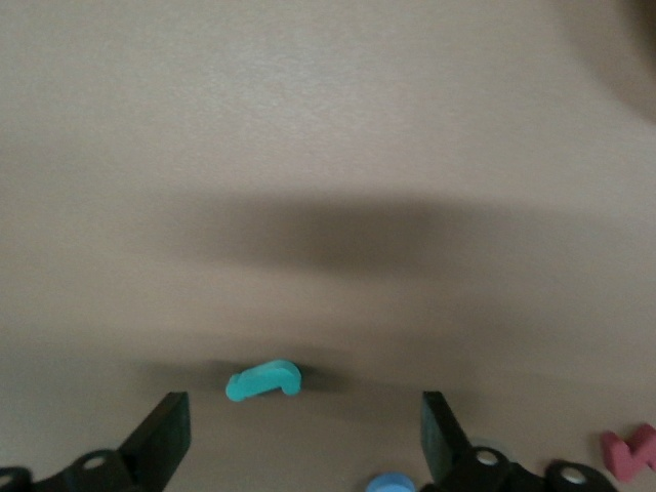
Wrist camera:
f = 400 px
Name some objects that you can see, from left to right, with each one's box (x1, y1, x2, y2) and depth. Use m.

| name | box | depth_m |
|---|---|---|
| teal plastic piece | [225, 360, 301, 402] | 0.177 |
| red plastic letter | [601, 424, 656, 482] | 0.183 |

